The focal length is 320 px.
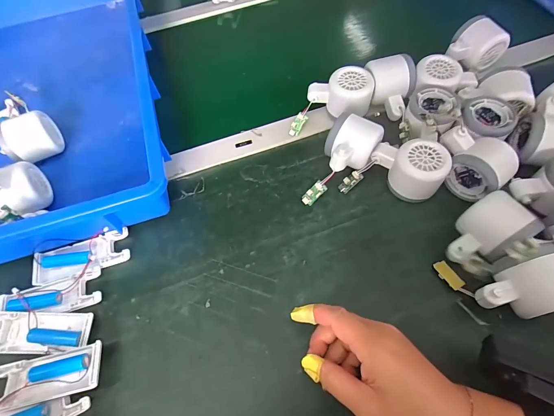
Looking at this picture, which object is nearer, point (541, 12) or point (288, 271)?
point (288, 271)

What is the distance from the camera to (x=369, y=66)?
42.4 centimetres

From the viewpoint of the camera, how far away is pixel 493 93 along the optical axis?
1.296ft

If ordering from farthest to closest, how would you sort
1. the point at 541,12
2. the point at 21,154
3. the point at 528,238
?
1. the point at 541,12
2. the point at 21,154
3. the point at 528,238

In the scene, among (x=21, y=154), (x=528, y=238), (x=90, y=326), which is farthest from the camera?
(x=21, y=154)

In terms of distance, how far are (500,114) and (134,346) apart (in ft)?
1.578

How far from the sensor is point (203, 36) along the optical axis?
2.037 ft

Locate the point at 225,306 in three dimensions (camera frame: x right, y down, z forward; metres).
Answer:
(-0.054, 0.104, 0.335)

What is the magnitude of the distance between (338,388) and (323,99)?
0.340m

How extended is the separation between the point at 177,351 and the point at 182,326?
0.077 feet

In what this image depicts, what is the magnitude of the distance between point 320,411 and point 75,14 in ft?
2.508

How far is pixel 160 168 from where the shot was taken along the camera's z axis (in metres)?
0.334

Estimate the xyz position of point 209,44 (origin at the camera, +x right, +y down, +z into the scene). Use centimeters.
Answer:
(-13.5, -32.5, 63.1)

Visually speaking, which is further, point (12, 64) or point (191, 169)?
point (12, 64)

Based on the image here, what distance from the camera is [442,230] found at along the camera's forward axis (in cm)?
35.0

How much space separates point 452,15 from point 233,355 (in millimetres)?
806

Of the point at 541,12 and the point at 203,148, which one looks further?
the point at 541,12

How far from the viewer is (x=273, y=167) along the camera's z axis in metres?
0.418

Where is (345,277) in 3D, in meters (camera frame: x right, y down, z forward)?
(0.075, 0.075, 0.343)

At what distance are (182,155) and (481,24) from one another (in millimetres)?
445

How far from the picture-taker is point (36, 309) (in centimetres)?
32.9

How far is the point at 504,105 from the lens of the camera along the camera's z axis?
37.4 cm

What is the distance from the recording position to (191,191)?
0.406 meters
